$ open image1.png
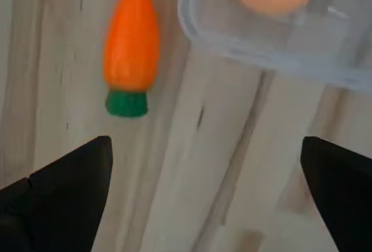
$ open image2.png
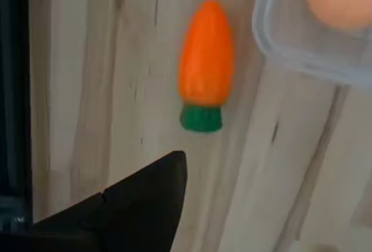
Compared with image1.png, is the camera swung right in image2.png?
no

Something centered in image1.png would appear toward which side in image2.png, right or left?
right

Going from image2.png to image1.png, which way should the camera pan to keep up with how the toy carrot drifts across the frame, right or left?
left

